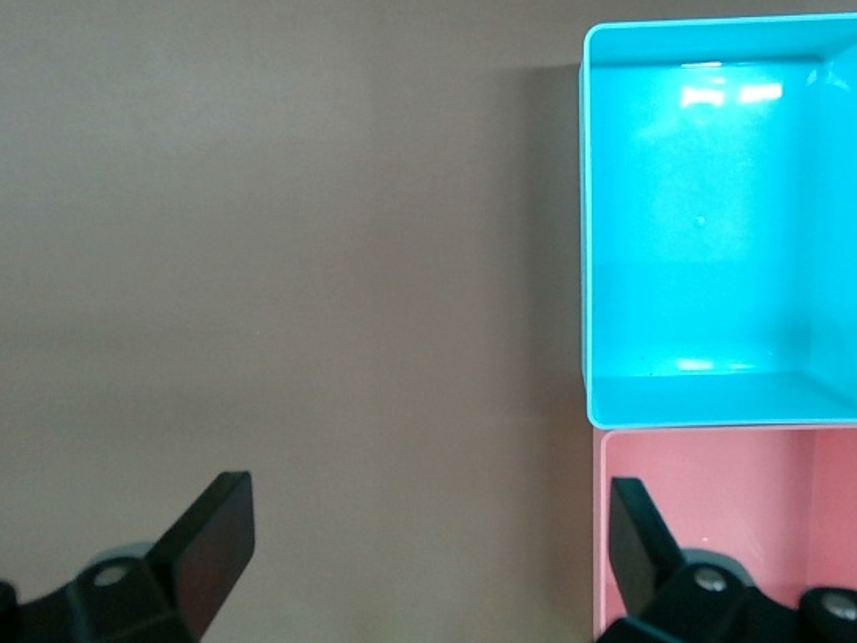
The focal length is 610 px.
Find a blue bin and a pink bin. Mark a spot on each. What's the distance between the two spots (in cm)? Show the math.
Blue bin: pixel (743, 137), depth ≈ 55.3 cm
Pink bin: pixel (791, 501), depth ≈ 59.9 cm
Gap across the image ≈ 35.8 cm
Depth gap = 59.9 - 55.3 = 4.6 cm
Straight-line distance = √(gap across the image² + depth gap²) = √(35.8² + 4.6²) = 36.1 cm
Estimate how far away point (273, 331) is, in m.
0.596
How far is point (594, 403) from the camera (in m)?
0.522
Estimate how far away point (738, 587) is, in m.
0.103
